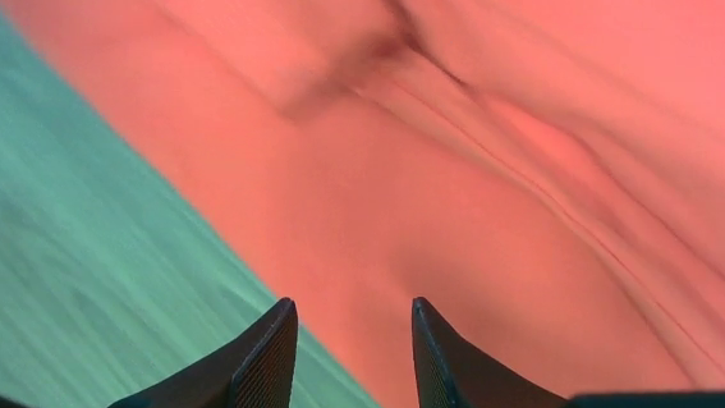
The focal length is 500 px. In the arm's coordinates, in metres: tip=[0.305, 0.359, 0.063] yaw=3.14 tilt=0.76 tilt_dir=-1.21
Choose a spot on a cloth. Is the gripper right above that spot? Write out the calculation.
Cloth: pixel (514, 131)
Where the gripper would land: (396, 273)
Gap right in the image ≈ 0.043 m
Gap up in the image ≈ 0.052 m
Image right, in the arm's axes = (cos(yaw), sin(yaw)) = (cos(3.14), sin(3.14)) = (-1.000, 0.002)
Image up, in the arm's axes = (-sin(yaw), cos(yaw)) = (-0.002, -1.000)
Move = gap right · image right + gap up · image up = 0.043 · (-1.000, 0.002) + 0.052 · (-0.002, -1.000) = (-0.043, -0.052) m
New position = tip + move = (0.305, 0.359) + (-0.043, -0.052) = (0.262, 0.307) m
Length of the move = √((-0.043)² + (-0.052)²) = 0.067 m
Lined up (within 0.02 m)? 0.067 ≥ 0.02, so no
